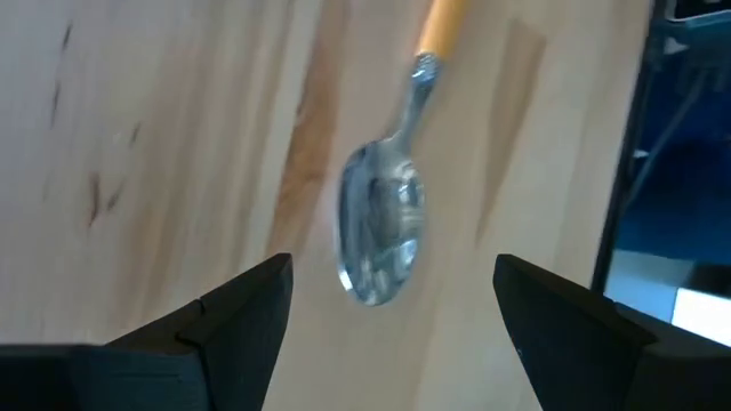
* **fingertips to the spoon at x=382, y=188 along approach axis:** 5.4 centimeters
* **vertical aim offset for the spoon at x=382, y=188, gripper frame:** 1.0 centimeters up
